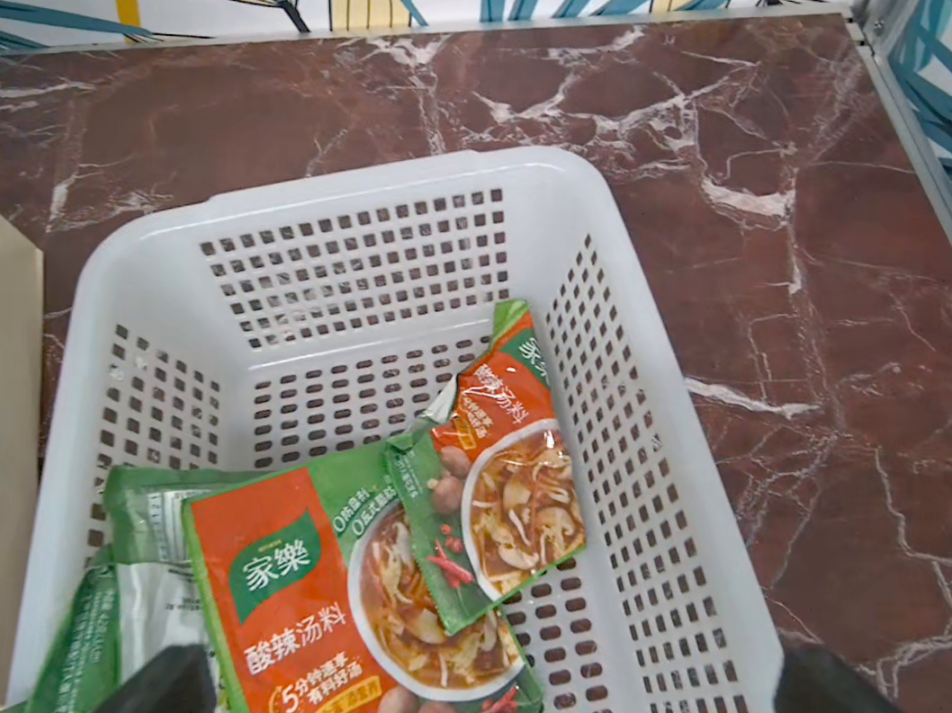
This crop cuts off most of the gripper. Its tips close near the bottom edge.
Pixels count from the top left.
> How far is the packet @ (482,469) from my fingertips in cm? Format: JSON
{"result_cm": 23.5}
